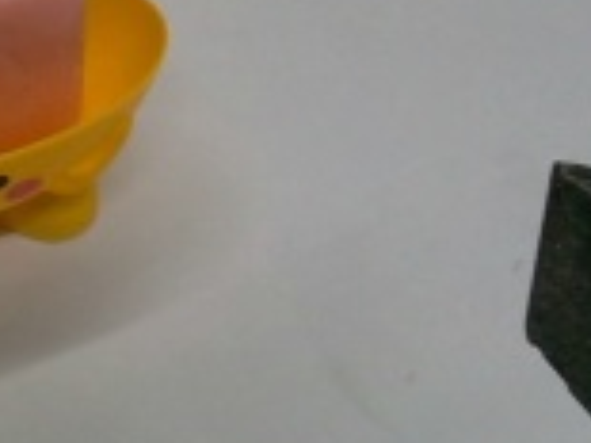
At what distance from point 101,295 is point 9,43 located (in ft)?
0.248

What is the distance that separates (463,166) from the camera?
11.16 inches

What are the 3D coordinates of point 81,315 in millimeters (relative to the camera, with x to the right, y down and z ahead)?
(-57, 25, 218)

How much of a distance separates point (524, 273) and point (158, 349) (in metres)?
0.113

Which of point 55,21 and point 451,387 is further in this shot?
point 451,387

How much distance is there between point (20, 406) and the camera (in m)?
0.200

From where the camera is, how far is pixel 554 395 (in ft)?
0.792

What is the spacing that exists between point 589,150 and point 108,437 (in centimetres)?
19.0

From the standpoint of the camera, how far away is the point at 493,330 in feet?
0.814

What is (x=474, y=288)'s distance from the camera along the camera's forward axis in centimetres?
25.6

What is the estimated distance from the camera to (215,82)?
0.914 ft

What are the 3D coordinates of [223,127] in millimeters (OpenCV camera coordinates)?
(-24, -30, 268)

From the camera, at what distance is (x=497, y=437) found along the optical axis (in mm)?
229

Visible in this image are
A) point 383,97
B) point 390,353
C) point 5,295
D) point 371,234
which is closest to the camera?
point 5,295

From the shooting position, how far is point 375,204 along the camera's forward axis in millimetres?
265

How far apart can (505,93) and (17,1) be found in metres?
0.189

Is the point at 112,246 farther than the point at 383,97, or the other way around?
the point at 383,97

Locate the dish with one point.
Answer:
(101, 105)
